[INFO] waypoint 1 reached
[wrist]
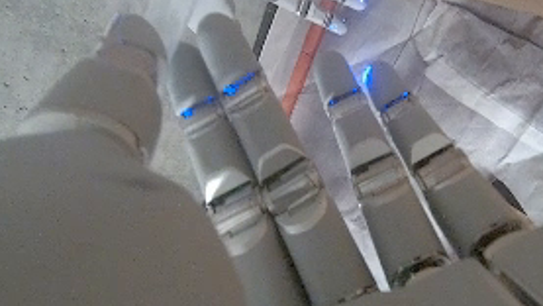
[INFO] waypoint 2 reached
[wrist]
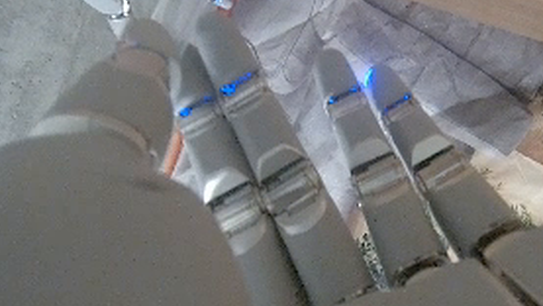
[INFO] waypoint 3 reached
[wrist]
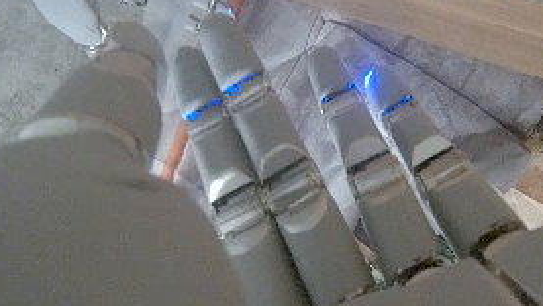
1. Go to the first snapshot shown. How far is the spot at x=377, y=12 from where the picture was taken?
79.0 centimeters
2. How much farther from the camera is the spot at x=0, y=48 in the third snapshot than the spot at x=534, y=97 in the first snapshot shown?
26.1 centimeters
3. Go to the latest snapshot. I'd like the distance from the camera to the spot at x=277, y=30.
87.8 centimeters
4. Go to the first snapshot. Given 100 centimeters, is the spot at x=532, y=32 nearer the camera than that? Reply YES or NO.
YES
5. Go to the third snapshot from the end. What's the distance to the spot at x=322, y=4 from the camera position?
41.9 centimeters
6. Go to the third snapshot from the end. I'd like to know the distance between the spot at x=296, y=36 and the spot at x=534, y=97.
47.8 centimeters
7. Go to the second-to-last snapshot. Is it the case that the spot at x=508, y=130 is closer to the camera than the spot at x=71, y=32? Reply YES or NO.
YES
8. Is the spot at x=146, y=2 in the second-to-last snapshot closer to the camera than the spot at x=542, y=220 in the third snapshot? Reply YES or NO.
NO
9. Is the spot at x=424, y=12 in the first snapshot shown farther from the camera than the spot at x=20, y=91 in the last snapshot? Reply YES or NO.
NO
